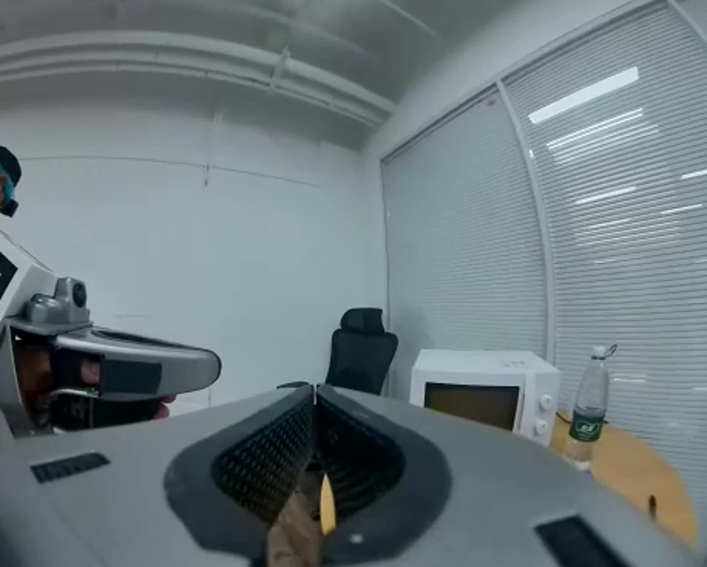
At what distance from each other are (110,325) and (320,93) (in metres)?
2.201

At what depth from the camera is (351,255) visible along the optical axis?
190.1 centimetres

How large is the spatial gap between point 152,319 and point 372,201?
1.887 meters

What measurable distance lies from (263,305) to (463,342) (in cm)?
128.2

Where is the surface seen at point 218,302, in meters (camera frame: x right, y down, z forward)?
(-0.877, 0.130, 1.365)

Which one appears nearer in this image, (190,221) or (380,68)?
(190,221)

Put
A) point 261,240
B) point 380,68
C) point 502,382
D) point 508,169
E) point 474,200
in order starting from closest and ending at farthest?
point 502,382
point 508,169
point 474,200
point 261,240
point 380,68

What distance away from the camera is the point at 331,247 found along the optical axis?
181.7 centimetres

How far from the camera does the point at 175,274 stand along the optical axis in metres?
1.229

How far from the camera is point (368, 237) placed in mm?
1996

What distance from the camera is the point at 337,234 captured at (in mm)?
1856

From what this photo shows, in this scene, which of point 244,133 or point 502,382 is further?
point 244,133

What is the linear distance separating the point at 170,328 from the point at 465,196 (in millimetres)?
1970

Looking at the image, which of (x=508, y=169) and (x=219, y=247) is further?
(x=219, y=247)

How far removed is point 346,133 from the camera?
2.030m

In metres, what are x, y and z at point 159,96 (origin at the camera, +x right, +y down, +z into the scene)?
(-1.487, -1.495, 1.134)

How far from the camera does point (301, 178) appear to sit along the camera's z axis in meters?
1.739

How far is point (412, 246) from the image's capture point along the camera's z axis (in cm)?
161.9

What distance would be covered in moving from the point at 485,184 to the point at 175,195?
1.936 metres

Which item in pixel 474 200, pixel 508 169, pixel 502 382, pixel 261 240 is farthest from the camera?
pixel 261 240

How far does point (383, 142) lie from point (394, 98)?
40.3cm

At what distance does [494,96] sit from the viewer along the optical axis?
101.8cm

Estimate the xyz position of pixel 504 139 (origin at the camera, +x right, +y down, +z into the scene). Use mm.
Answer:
(825, -741, 1034)
